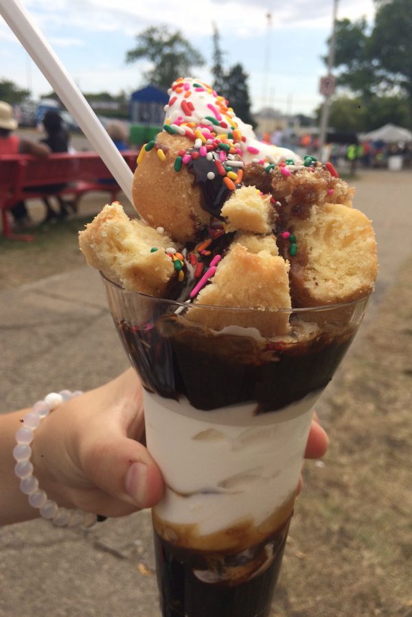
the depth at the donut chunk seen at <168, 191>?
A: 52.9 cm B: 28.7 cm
B
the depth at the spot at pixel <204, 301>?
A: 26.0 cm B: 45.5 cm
A
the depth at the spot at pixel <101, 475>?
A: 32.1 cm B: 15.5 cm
A
